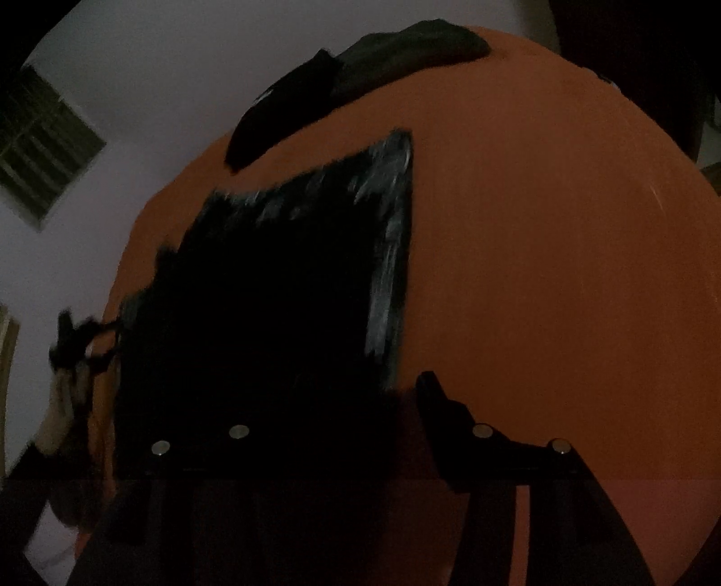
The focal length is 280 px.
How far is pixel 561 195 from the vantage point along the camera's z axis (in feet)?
0.400

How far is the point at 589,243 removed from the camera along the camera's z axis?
0.104 m

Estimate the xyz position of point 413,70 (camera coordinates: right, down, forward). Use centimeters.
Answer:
(7.3, -32.1, 27.6)

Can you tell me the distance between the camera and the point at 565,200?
11.9 centimetres

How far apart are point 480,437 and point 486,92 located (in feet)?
0.961

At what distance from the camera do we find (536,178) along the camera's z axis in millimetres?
134

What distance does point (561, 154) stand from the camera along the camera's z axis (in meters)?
0.131

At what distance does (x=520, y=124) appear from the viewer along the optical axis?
159 millimetres

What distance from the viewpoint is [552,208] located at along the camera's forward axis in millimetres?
122

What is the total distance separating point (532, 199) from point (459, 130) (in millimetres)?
100

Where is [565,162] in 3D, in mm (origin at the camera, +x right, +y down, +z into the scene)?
(136, -93, 128)

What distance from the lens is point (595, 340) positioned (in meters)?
0.088

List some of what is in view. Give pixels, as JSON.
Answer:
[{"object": "window grille", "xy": [41, 144]}]

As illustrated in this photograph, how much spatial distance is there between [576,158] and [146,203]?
130.2cm
